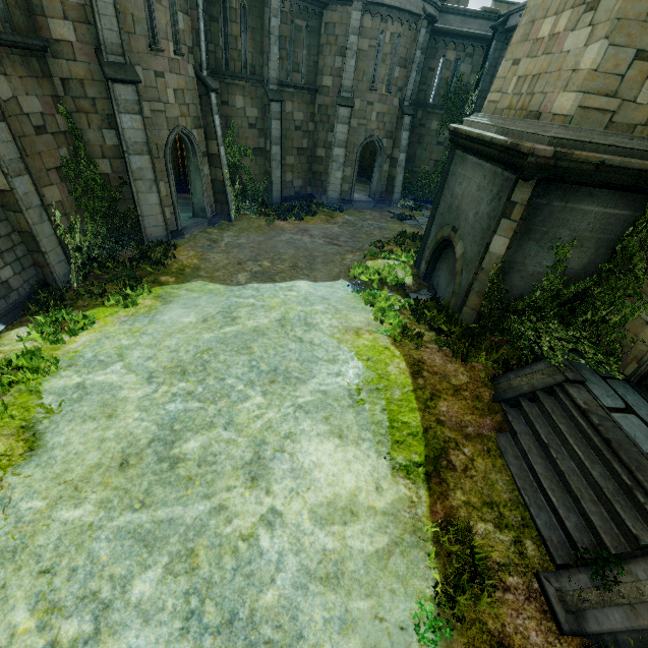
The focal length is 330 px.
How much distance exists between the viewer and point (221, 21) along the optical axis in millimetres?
13791

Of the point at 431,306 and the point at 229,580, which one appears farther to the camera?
the point at 431,306

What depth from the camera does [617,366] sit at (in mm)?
7403

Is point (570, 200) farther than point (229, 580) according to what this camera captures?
Yes

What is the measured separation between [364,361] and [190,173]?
39.1ft

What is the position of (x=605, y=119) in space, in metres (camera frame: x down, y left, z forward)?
(-4.11, -5.67, 6.55)

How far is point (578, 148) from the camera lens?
656 cm

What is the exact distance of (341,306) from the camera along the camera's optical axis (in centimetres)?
1002

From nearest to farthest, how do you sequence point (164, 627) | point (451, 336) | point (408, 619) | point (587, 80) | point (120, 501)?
point (164, 627), point (408, 619), point (120, 501), point (587, 80), point (451, 336)

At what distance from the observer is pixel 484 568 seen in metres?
4.78

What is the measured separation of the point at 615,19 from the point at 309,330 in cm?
839

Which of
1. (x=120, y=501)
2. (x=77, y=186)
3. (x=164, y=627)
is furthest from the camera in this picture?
(x=77, y=186)

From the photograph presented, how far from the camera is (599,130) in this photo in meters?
6.53

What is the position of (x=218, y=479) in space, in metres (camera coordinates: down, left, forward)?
(2.53, 1.72, 5.29)

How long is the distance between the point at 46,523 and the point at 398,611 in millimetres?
4932

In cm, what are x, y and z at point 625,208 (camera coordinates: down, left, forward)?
(-260, -676, 731)

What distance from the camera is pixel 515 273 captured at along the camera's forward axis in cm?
825

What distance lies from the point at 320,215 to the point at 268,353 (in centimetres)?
1272

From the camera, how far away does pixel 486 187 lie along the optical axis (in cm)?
848

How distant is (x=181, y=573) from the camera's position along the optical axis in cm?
437

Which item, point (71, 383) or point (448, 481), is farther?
point (71, 383)

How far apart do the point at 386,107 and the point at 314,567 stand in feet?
72.1

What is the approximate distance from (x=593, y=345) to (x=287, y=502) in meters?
8.27
